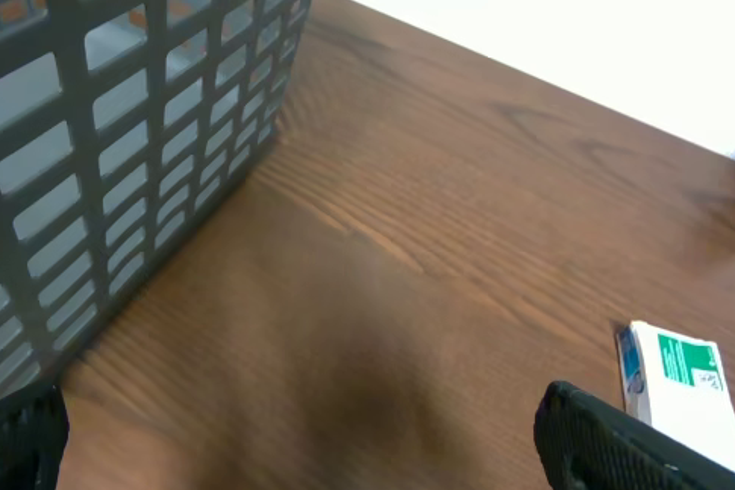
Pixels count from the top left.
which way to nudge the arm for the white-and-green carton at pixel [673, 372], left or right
right

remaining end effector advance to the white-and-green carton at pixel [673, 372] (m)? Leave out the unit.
0.163

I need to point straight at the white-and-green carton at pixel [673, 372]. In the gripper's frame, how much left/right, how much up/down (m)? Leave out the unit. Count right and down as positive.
[0.233, 0.137]

